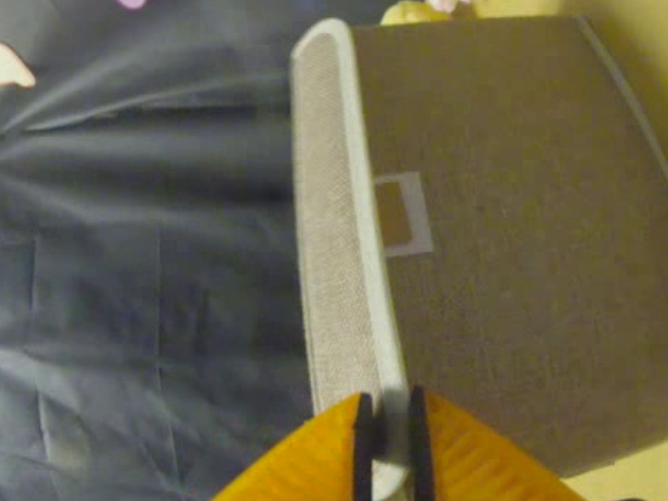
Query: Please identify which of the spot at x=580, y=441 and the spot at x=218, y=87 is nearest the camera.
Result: The spot at x=580, y=441.
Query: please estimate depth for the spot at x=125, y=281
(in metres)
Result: 0.950 m.
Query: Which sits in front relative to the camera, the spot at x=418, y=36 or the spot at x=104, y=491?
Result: The spot at x=418, y=36.
